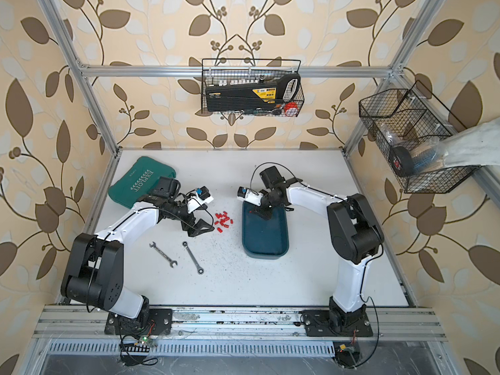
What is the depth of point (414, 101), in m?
0.803
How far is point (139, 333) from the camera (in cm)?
72.4
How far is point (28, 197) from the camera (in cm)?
72.1
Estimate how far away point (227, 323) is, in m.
0.763
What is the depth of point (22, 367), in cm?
69.4
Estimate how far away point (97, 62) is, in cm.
92.6
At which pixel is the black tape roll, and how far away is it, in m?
(401, 161), 0.678 m
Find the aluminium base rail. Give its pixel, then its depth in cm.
(188, 326), 75.6 cm
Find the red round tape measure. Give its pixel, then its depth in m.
(291, 108), 0.878 m
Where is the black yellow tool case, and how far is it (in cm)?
(266, 94), 84.9 cm
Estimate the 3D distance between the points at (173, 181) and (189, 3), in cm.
57.0
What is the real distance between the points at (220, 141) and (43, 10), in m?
0.807
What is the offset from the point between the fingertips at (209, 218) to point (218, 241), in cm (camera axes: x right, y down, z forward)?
3.0, 10.3, 8.3
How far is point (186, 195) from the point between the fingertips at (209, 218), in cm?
14.3
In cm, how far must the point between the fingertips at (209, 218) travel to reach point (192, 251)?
15.8
